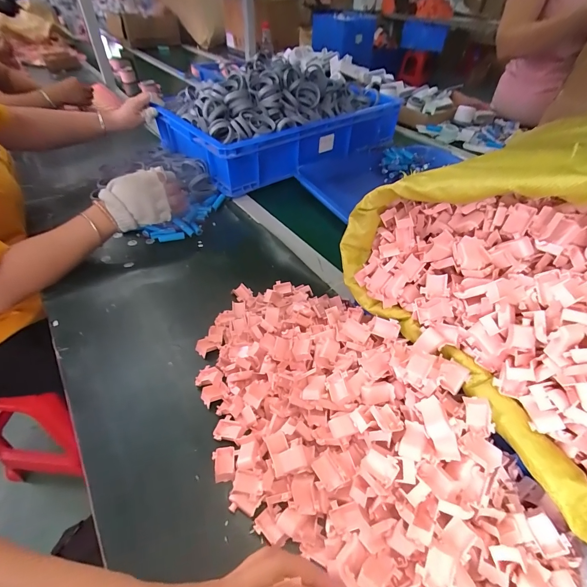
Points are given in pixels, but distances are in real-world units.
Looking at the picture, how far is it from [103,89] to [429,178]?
1.616 meters

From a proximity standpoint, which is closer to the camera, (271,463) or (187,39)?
(271,463)

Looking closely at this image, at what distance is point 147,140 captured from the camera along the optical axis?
3.076 feet

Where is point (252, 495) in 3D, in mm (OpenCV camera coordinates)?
(-41, 199, 325)

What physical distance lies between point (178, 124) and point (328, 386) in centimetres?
78.8

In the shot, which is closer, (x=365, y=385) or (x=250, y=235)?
(x=365, y=385)

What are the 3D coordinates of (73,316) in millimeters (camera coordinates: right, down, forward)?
(-342, 36, 508)

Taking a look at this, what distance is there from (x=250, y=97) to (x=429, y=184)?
60.5 centimetres

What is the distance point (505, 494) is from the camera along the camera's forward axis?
0.976 feet

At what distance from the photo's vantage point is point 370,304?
40.6 cm

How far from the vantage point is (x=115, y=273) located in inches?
23.25

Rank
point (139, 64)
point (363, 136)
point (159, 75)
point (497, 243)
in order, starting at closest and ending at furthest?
point (497, 243)
point (363, 136)
point (159, 75)
point (139, 64)

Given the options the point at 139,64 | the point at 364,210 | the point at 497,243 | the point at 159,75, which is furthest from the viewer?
the point at 139,64

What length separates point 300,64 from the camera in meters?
1.461

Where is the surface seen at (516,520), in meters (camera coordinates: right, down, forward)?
(0.185, 0.188, 0.275)

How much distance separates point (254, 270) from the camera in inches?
23.40

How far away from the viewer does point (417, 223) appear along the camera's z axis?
40.1 centimetres

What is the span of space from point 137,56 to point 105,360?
2486mm

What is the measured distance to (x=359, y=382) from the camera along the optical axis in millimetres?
357

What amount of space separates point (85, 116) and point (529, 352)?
3.500 feet

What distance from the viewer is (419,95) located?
1.139 metres

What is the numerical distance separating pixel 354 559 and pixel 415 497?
0.073 metres

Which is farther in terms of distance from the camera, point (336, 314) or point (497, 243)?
point (336, 314)
